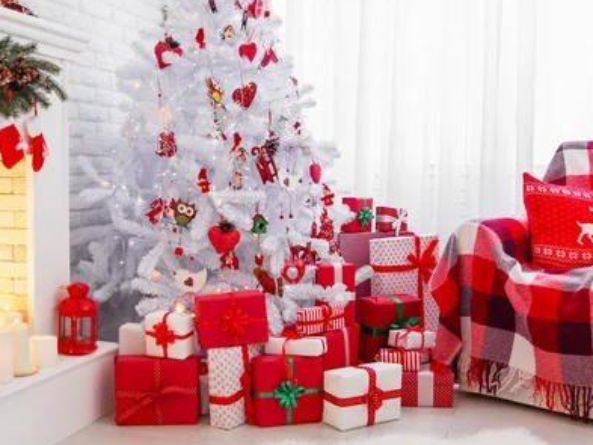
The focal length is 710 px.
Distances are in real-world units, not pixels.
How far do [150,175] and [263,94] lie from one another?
600 mm

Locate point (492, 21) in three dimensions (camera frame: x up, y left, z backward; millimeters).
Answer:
(937, -913, -3393)

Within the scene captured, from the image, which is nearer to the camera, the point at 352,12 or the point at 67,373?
the point at 67,373

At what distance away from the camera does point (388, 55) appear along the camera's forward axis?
3.58 m

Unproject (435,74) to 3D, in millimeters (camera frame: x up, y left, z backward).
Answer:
(720, -674, -3521)

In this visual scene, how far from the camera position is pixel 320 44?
3.73 metres

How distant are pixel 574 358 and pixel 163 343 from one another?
1301 millimetres

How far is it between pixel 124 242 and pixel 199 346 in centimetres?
71

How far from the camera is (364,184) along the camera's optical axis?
11.9 feet

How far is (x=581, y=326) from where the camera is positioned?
89.5 inches

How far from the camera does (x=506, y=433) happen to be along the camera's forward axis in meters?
2.15

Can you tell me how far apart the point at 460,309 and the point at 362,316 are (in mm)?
389

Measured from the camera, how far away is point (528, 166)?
3.40m

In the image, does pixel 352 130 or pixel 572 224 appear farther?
pixel 352 130

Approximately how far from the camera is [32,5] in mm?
2801

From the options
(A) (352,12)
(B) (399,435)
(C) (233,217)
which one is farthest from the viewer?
(A) (352,12)

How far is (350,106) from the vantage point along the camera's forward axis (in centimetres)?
369

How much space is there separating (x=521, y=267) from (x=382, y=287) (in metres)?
0.60

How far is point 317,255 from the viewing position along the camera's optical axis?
2.86m

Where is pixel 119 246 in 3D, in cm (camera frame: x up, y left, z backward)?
(-10, 74, -293)

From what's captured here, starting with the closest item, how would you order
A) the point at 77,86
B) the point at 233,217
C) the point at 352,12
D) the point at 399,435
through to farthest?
the point at 399,435, the point at 233,217, the point at 77,86, the point at 352,12

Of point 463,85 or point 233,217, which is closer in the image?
point 233,217

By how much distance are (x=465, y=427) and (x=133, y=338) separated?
1110 mm
